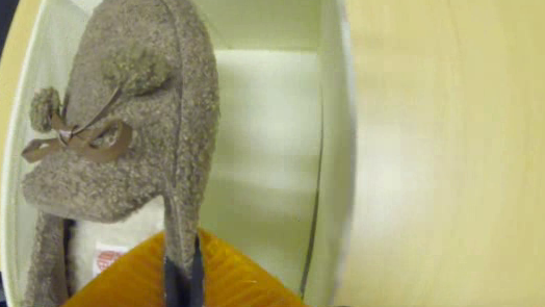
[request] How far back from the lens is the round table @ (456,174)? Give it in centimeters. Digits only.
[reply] 29.1
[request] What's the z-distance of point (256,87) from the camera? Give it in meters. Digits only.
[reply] 0.300
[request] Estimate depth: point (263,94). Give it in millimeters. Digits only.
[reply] 299
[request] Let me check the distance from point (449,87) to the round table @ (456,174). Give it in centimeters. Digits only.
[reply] 9.5
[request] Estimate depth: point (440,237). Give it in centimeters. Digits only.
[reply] 29.0
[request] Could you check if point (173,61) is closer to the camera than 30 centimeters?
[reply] Yep.
